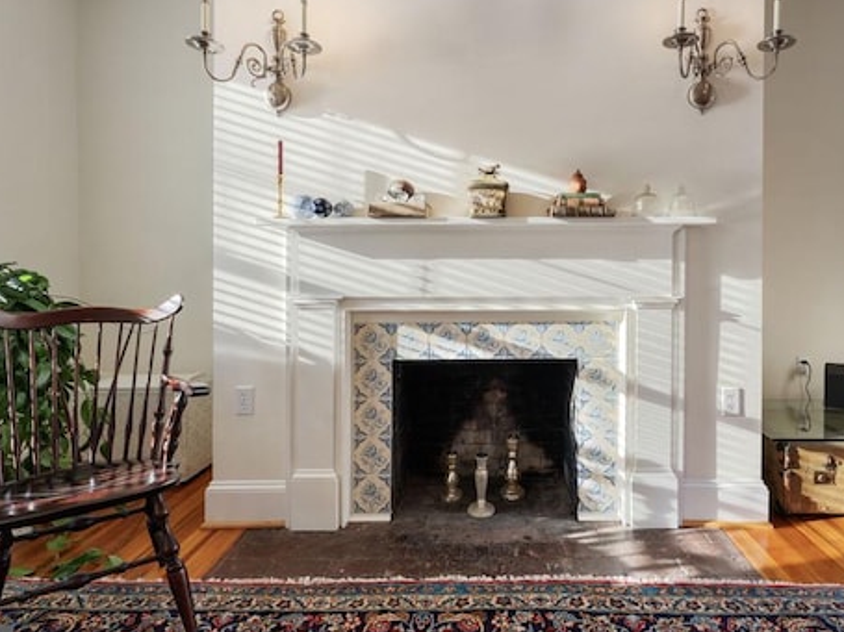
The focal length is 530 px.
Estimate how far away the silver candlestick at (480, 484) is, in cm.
234.4
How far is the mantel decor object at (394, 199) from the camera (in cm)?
221.3
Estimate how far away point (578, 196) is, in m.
2.195
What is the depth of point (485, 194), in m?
2.213
